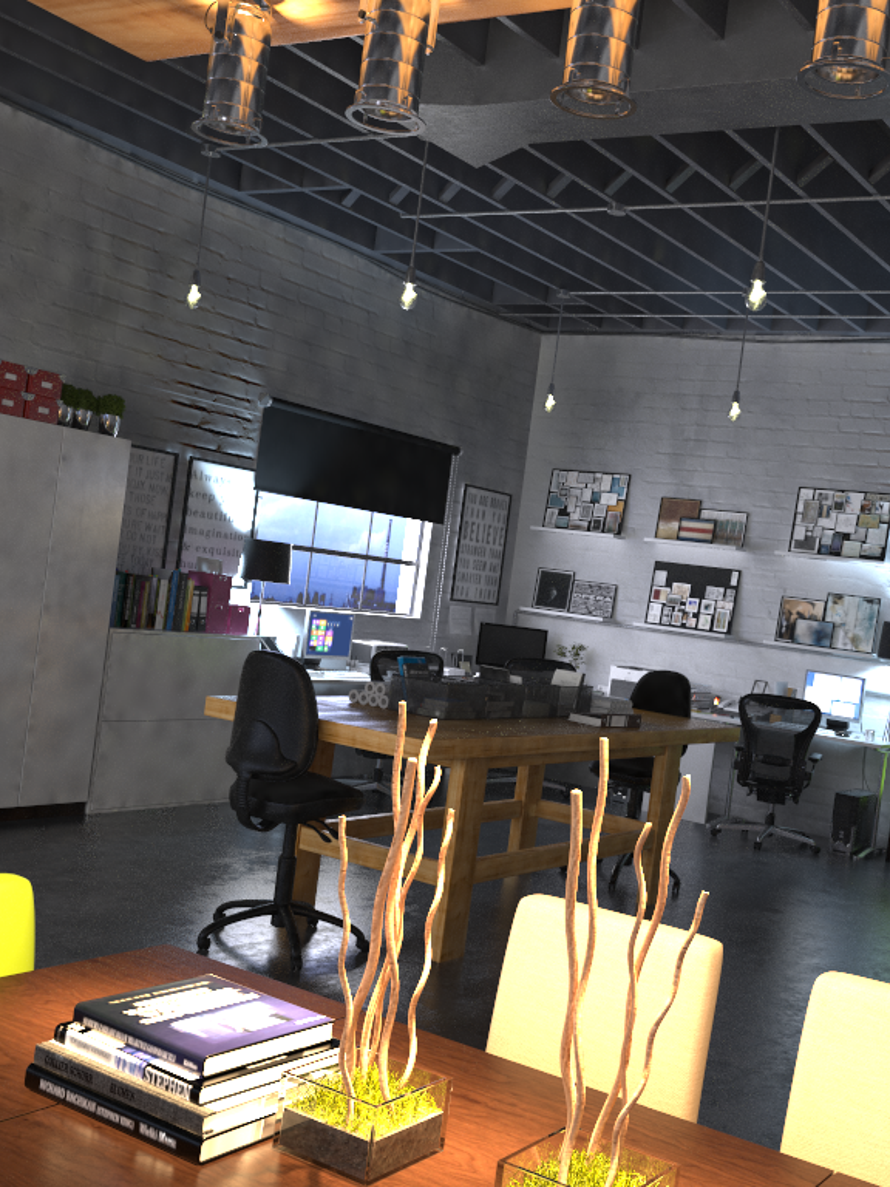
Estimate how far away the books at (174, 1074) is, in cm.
186.0
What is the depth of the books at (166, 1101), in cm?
185.1
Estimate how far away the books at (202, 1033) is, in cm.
186.0
